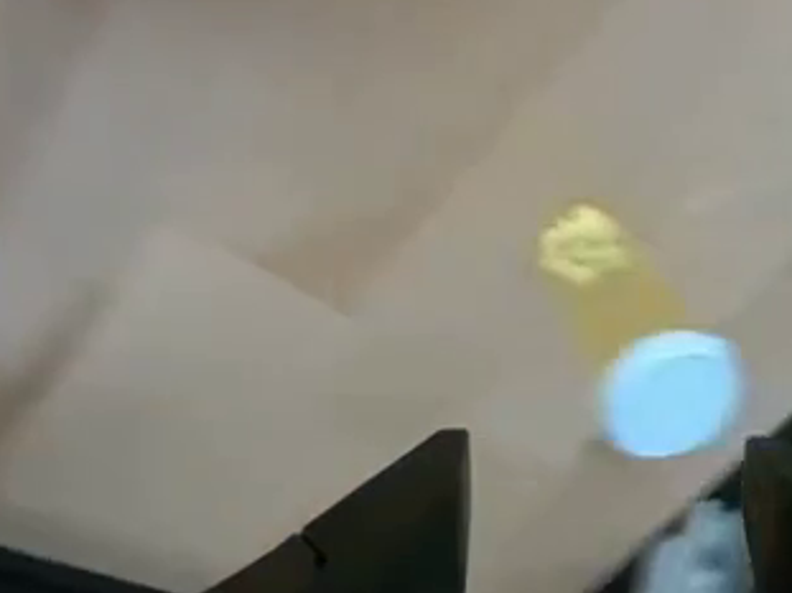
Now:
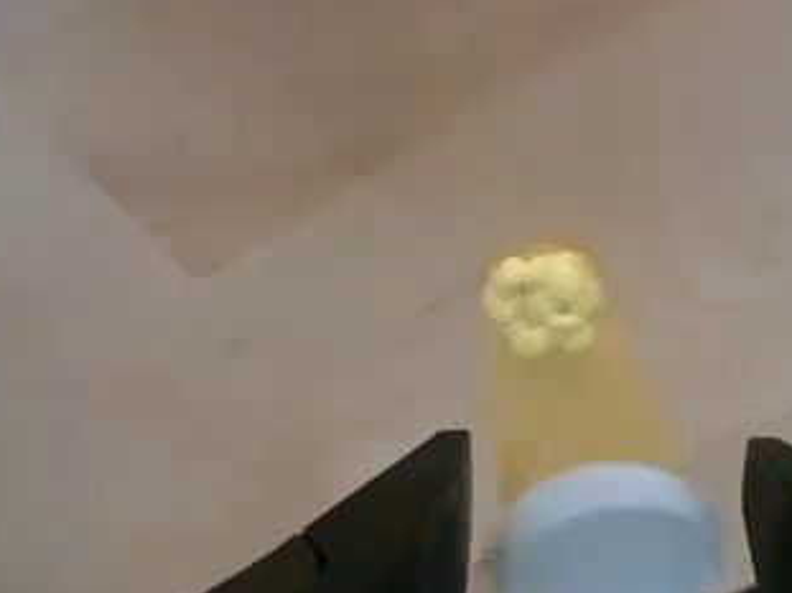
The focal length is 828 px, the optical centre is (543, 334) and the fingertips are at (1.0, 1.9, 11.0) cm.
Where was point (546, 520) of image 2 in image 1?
[626, 383]
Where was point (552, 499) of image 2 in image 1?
[623, 367]
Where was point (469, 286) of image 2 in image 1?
[529, 255]
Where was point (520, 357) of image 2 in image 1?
[577, 286]
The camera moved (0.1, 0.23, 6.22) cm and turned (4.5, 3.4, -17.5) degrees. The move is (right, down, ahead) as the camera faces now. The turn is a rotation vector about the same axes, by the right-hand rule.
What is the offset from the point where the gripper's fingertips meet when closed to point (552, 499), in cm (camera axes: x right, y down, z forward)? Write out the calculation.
Same point in image 1: (623, 367)
Lens distortion: small
With the camera's turn undone = (623, 367) rotated by (-4.5, -3.4, 17.5) degrees = (551, 446)
Disparity in y = 446 − 499 = -53 px
Pixels from centre = 446 − 334 = 112 px
Depth = (focal length × move down − pixels from centre × move ahead) / disparity = (828 × 0.23 − 112 × 6.22) / (-53) = (190.44 − 696.64) / (-53) = -506.2 / (-53) = 9.6 cm
Right of the camera = (x − centre x) × depth / focal length = (552 − 543) × 9.6 / 828 = 0.1 cm
Down from the camera = (y − centre y) × depth / focal length = (499 − 334) × 9.6 / 828 = 1.9 cm
Offset = (right, down, depth) − fingertips = (0.1, 1.9, 9.6) − (1.0, 1.9, 11.0) = (-0.9, 0.0, -1.4) cm
Between the fingers? yes
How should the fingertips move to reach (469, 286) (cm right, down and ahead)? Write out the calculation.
Same point in image 1: (529, 255)
Lens distortion: small
With the camera's turn undone = (529, 255) rotated by (-4.5, -3.4, 17.5) degrees = (495, 311)
Disparity in x = 495 − 469 = 26 px
Pixels from centre = 495 − 543 = -48 px
Depth = (focal length × move right − pixels from centre × move ahead) / disparity = (828 × 0.1 − (-48) × 6.22) / 26 = (82.8 − (-298.56)) / 26 = 381.36 / 26 = 14.7 cm
Right of the camera = (x − centre x) × depth / focal length = (469 − 543) × 14.7 / 828 = -1.3 cm
Down from the camera = (y − centre y) × depth / focal length = (286 − 334) × 14.7 / 828 = -0.9 cm
Offset = (right, down, depth) − fingertips = (-1.3, -0.9, 14.7) − (1.0, 1.9, 11.0) = (-2.3, -2.8, 3.7) cm
Between the fingers? no
